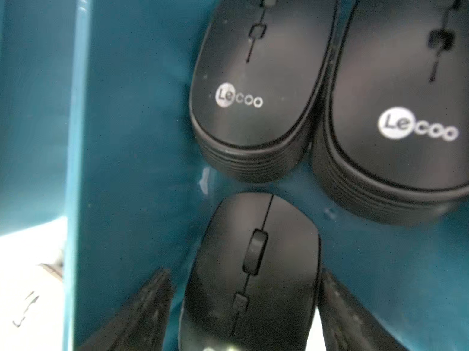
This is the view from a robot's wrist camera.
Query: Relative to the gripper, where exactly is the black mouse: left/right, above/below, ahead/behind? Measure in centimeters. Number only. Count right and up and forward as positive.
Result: [0.4, 1.0, -0.2]
